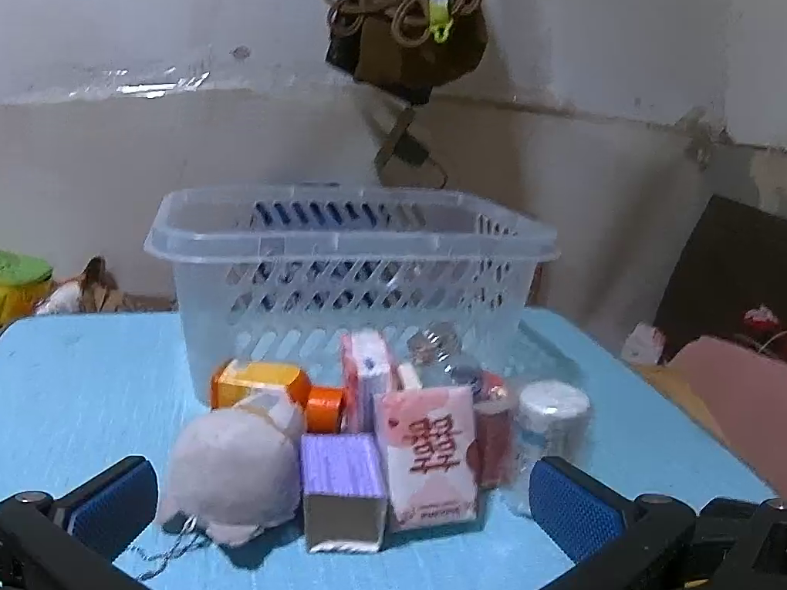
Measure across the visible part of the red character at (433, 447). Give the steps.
Real size ≈ 2.5 cm
Edges: (432, 420), (435, 470)
Size in pixels = √((435 - 432)² + (470 - 420)²) = 50 px
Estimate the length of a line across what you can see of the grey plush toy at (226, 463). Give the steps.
Real size ≈ 6.3 cm
Edges: (170, 453), (299, 478)
Size in pixels = √((299 - 170)² + (478 - 453)²) = 131 px
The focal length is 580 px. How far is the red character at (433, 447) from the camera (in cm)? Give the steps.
Distance = focal length · real size / size in pixels = 580 · 2.5 / 50 = 29.0 cm
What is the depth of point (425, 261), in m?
0.35
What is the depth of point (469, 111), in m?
1.10
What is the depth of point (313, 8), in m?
0.99
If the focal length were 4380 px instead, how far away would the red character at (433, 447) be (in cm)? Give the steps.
Distance = focal length · real size / size in pixels = 4380 · 2.5 / 50 = 219.0 cm
